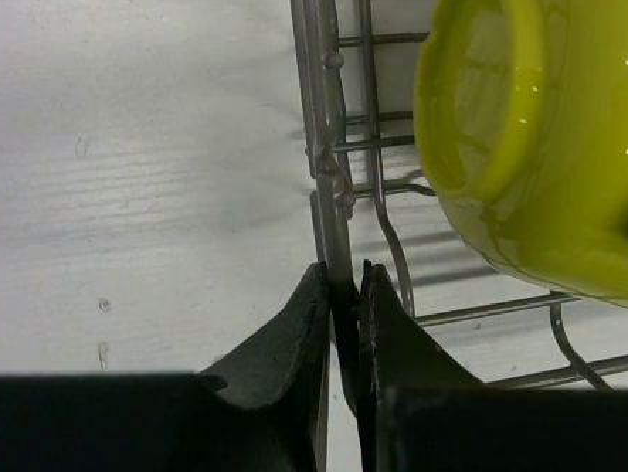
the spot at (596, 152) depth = 9.8 cm
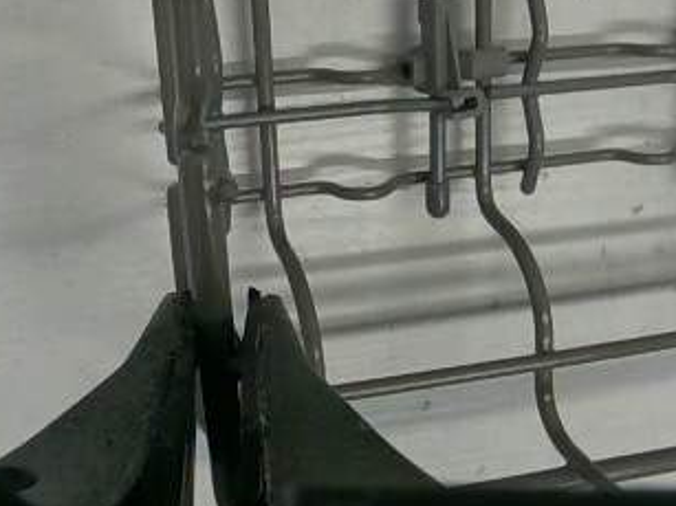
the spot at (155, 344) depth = 12.3 cm
